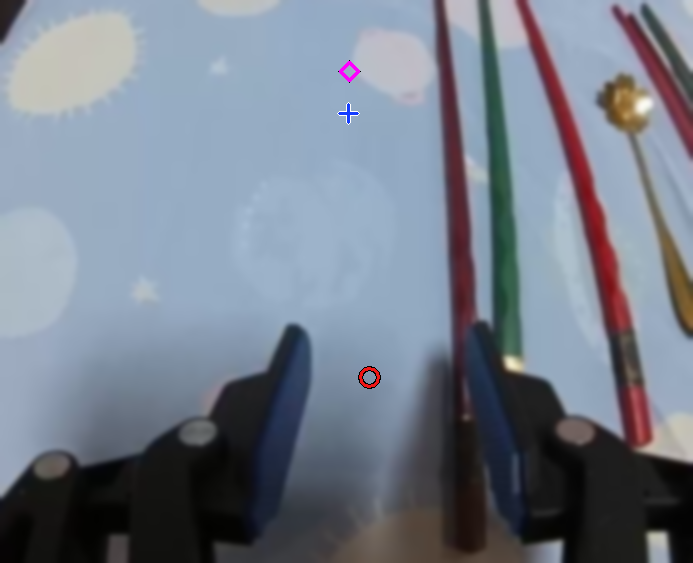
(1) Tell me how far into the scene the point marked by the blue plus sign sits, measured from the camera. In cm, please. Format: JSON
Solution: {"estimate_cm": 17.8}
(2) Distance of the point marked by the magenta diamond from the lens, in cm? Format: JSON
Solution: {"estimate_cm": 18.7}
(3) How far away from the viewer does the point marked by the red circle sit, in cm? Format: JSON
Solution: {"estimate_cm": 14.3}
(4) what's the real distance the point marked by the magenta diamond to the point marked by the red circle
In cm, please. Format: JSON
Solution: {"estimate_cm": 11.8}
